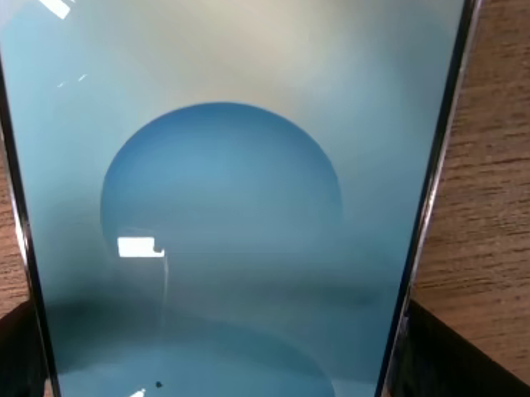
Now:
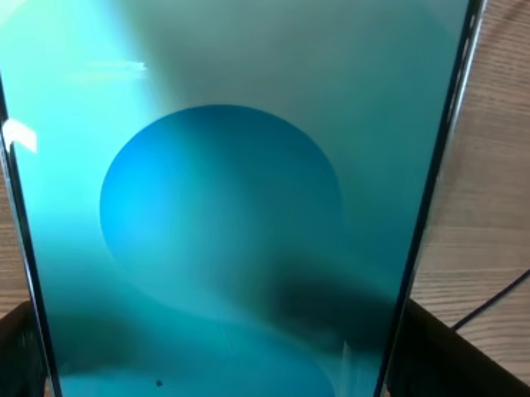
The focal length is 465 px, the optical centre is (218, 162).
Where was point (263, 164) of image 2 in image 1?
moved
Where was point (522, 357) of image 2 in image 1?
out of view
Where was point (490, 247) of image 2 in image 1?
out of view
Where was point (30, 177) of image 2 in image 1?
moved
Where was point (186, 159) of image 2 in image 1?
moved
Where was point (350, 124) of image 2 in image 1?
moved
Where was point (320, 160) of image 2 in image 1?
moved
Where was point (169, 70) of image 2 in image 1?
moved
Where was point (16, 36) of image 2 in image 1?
moved
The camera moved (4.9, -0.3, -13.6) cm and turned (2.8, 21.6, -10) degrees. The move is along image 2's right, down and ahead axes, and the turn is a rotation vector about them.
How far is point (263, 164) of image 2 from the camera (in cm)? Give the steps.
In image 1: it moved, so can't triangulate
Estimated depth ≈ 7.5 cm
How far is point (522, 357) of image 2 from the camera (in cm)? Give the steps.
In image 1: out of view, so can't triangulate
Estimated depth ≈ 41.2 cm
